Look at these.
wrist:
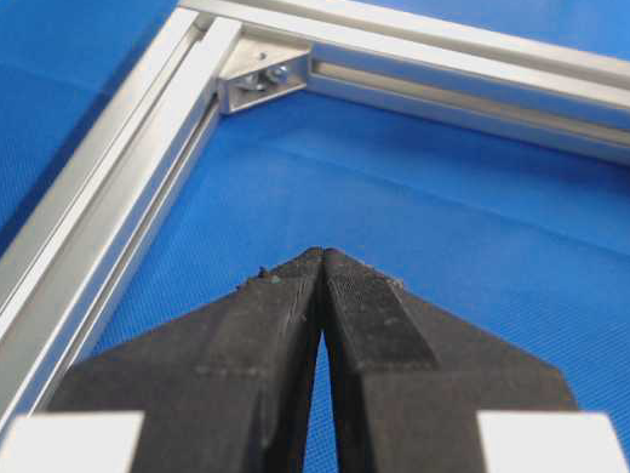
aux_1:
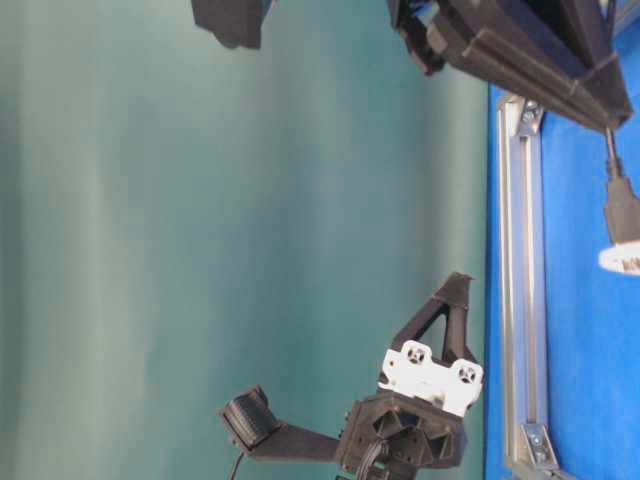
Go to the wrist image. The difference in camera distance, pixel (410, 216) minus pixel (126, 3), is -0.07 metres.
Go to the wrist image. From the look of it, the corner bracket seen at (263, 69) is 0.30 metres from the camera.
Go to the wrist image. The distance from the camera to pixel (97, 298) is 0.24 metres.
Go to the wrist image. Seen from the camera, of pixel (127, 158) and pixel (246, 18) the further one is pixel (246, 18).
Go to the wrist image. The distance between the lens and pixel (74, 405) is 0.07 metres.
